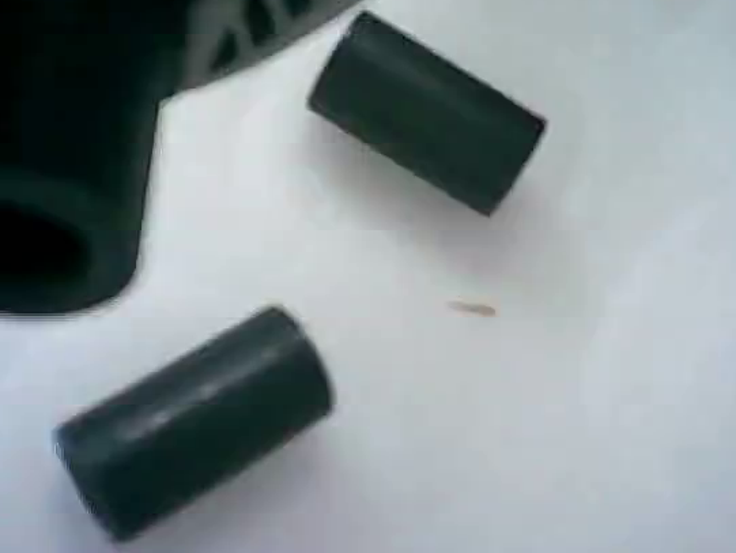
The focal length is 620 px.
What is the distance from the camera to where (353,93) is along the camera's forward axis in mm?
182

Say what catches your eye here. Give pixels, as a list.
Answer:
- sleeve (31, 240)

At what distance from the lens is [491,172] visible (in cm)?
18.8

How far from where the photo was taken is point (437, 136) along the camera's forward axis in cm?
18.5

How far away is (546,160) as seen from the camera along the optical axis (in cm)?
22.2

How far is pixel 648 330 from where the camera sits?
0.794 ft

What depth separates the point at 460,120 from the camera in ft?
0.601

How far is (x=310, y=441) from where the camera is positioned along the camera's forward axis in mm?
249
